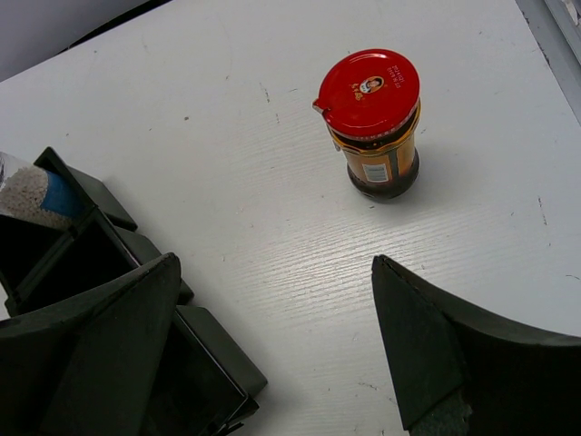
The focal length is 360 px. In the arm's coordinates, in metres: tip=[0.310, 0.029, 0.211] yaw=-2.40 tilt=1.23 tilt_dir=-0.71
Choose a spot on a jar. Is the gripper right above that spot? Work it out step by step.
Jar: pixel (368, 104)
Spot straight below the gripper: (355, 307)
Error right in the image ≈ 0.037 m
Error up in the image ≈ 0.113 m
Image right, in the arm's axes = (cos(yaw), sin(yaw)) = (cos(-2.40), sin(-2.40)) = (-0.737, -0.675)
Image up, in the arm's axes = (-sin(yaw), cos(yaw)) = (0.675, -0.737)
Move = error right × image right + error up × image up = 0.037 × (-0.737, -0.675) + 0.113 × (0.675, -0.737) = (0.049, -0.108) m
New position = tip + move = (0.310, 0.029) + (0.049, -0.108) = (0.359, -0.079) m
Distance to move = √(0.049² + (-0.108)²) = 0.119 m
Lined up (within 0.02 m)? 0.119 ≥ 0.02, so no
